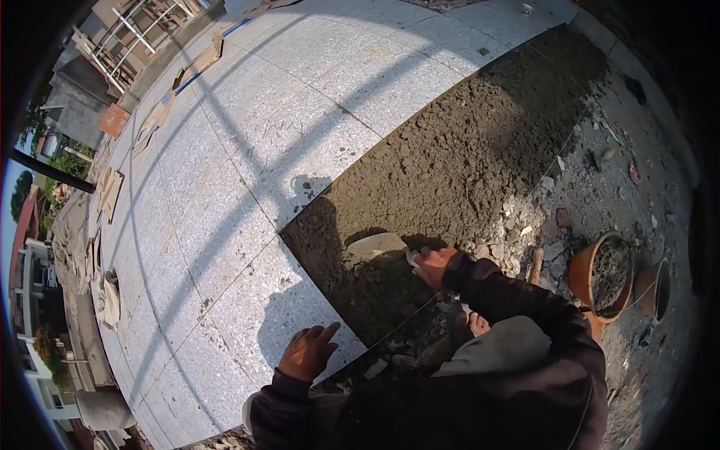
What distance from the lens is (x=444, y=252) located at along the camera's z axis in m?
0.421

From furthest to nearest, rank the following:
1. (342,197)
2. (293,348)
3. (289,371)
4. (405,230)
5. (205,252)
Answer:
1. (205,252)
2. (342,197)
3. (405,230)
4. (293,348)
5. (289,371)

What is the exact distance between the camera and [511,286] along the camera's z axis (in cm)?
30.8

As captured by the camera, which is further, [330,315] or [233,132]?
[233,132]

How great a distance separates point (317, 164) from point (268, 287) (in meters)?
0.381

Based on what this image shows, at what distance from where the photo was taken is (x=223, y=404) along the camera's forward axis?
0.619 meters

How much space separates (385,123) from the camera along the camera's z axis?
0.608m

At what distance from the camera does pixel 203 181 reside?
2.473 ft

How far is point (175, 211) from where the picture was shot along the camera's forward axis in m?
0.785

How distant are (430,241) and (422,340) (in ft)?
0.850

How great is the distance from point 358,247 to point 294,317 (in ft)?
0.859

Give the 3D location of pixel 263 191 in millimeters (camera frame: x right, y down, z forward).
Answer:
(-285, -160, 672)

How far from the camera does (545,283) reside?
47.2cm

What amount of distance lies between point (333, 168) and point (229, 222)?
0.391m

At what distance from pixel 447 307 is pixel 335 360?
319mm

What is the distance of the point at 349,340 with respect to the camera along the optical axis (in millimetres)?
549

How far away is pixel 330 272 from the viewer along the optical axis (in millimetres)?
607

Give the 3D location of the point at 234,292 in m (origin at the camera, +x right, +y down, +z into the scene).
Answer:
(-0.380, 0.160, 0.648)

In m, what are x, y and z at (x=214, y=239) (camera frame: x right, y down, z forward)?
(-0.487, -0.011, 0.697)

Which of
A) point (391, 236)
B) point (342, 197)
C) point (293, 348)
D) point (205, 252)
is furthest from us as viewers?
point (205, 252)

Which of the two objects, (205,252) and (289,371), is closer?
(289,371)

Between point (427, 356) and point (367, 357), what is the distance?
158mm
